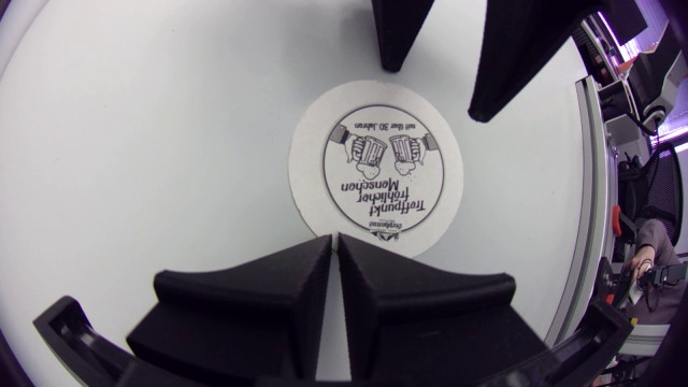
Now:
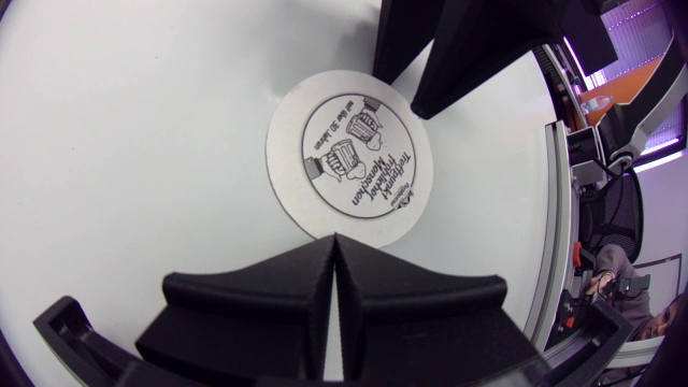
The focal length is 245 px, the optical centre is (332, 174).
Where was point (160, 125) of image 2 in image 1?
[175, 75]
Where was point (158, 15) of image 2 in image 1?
out of view
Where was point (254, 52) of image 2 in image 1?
[254, 12]
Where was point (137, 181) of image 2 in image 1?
[154, 118]
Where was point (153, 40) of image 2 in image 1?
[170, 17]
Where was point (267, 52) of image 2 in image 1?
[265, 11]
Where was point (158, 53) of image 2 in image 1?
[175, 25]
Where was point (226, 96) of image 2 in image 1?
[229, 46]
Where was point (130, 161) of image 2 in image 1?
[150, 105]
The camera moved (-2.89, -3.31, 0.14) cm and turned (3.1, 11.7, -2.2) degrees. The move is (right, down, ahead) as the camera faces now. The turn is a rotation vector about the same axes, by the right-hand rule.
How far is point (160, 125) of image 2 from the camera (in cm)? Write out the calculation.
In image 1: (175, 75)
Lens distortion: too large to triangulate
Depth: about 9.4 cm
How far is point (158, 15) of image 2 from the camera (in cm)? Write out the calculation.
In image 1: out of view, so can't triangulate
Depth: about 9.9 cm
